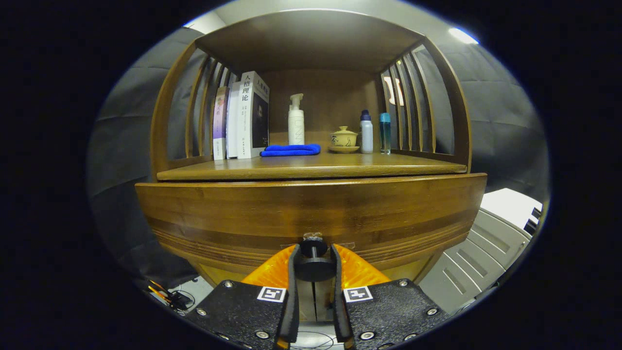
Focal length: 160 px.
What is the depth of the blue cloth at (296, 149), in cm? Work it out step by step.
Physical size ≈ 13.7 cm
Edges: (262, 151), (320, 148)
Size in the image = √((320 - 262)² + (151 - 148)²) = 58 px
Distance = focal length · physical size / size in the image = 160 · 13.7 / 58 = 37.8 cm
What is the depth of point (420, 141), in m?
0.305
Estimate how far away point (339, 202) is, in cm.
15.6
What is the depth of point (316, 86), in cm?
44.4
